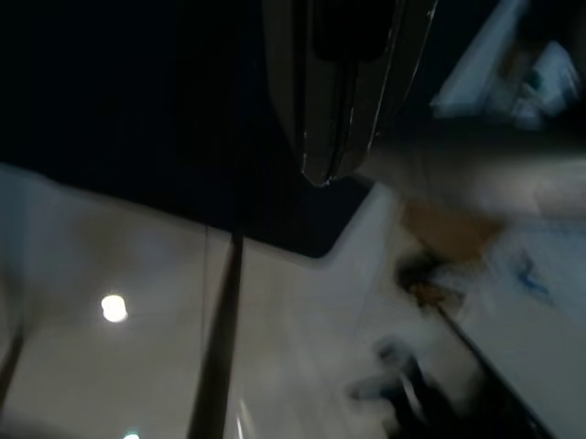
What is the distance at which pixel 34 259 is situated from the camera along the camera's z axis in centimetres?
90.3

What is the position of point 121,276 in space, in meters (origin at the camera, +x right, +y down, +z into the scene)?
(-0.468, 0.141, 0.988)

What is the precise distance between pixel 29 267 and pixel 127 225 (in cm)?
26.2

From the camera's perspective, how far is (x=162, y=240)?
0.972 meters

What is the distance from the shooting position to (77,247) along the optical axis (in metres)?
0.918

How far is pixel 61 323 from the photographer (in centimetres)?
100.3

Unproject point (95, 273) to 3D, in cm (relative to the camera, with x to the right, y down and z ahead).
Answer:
(-52.4, 13.0, 96.3)

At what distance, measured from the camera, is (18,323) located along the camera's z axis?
0.964 m

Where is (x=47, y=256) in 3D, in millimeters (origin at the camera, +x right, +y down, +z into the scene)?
(-617, 80, 909)

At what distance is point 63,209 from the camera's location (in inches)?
34.43

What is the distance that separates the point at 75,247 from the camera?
0.917 m

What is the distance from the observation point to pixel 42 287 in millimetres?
938

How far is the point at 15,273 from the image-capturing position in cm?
90.5
